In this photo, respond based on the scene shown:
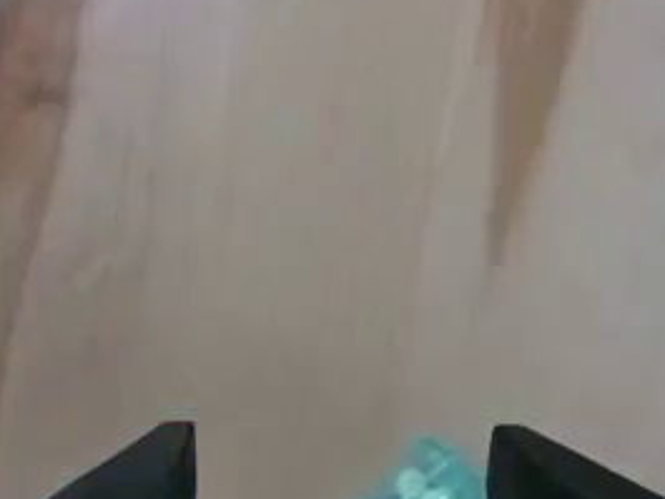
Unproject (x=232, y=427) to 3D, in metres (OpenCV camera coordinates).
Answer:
(-0.020, 0.035, 0.155)

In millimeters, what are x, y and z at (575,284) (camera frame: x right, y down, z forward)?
(53, 8, 183)

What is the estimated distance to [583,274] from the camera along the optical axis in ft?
0.602

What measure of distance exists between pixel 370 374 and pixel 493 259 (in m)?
0.037

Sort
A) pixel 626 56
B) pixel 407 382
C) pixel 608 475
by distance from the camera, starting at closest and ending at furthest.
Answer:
pixel 608 475, pixel 407 382, pixel 626 56

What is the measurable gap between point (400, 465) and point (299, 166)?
0.064 meters

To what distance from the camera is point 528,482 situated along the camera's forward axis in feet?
0.305

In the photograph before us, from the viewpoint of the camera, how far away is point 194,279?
15.5 centimetres

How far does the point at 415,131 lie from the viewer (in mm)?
172

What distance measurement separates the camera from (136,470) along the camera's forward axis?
0.279ft

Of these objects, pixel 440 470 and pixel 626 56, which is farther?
pixel 626 56

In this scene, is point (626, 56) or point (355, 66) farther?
point (626, 56)

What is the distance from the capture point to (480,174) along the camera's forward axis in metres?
0.177

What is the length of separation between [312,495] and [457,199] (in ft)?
0.224

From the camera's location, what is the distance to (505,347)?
17.6cm

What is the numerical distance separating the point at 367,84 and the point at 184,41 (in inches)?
1.49

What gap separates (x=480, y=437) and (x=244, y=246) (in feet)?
0.213

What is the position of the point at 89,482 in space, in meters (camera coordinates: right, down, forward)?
(-0.025, 0.024, 0.082)

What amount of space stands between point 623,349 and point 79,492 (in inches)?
5.54

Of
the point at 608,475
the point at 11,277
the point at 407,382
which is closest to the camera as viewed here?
the point at 608,475

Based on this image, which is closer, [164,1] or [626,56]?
[164,1]

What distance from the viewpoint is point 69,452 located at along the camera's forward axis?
145 mm

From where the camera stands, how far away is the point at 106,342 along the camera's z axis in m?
0.149
